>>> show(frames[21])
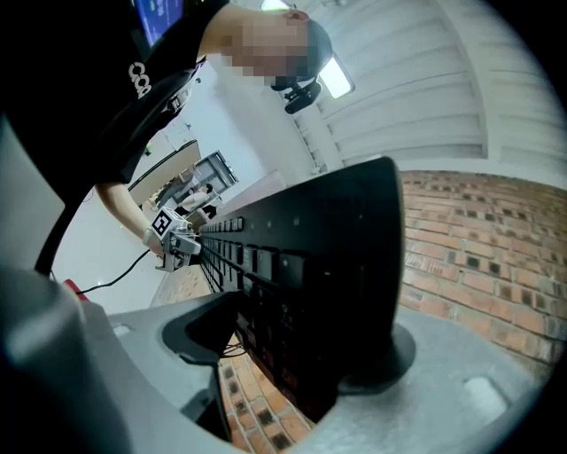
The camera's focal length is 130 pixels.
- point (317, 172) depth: 1.73 metres
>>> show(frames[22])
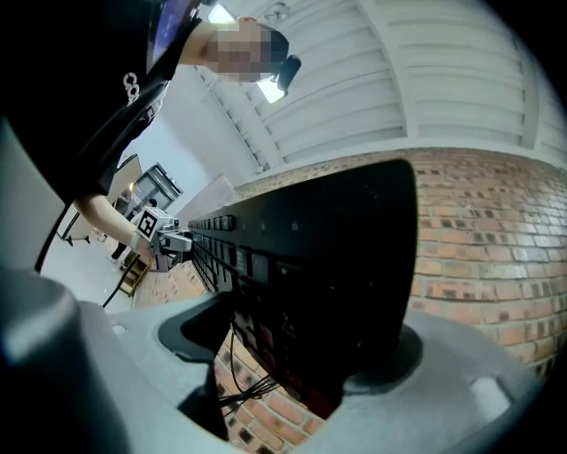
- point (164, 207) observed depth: 4.27 metres
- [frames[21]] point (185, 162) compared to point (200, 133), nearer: point (185, 162)
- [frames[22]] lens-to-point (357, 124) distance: 1.08 metres
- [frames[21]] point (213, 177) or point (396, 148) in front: point (396, 148)
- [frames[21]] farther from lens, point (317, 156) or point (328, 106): point (317, 156)
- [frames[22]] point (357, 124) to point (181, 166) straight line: 5.73 metres
